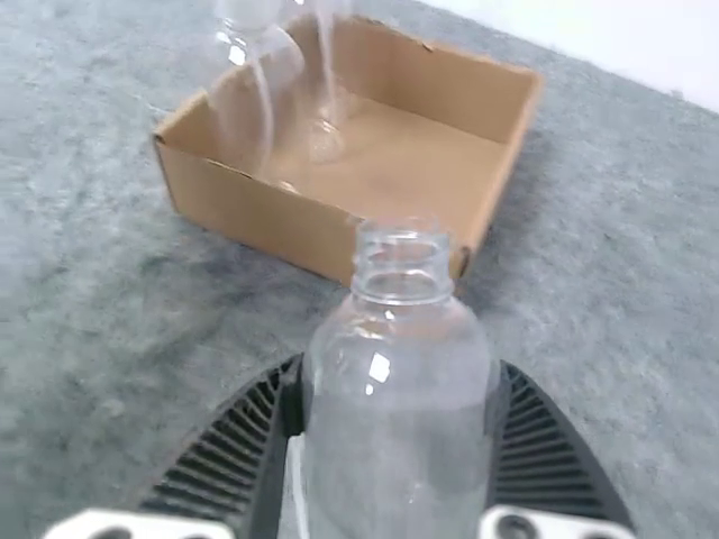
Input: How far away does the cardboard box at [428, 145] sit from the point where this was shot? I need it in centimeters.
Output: 32.3
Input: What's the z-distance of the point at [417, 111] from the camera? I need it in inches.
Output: 13.3
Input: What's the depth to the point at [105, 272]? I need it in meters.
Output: 0.243
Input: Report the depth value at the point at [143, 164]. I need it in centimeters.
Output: 29.0
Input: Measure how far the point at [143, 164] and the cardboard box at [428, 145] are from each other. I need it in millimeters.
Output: 171
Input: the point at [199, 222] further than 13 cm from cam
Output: Yes.
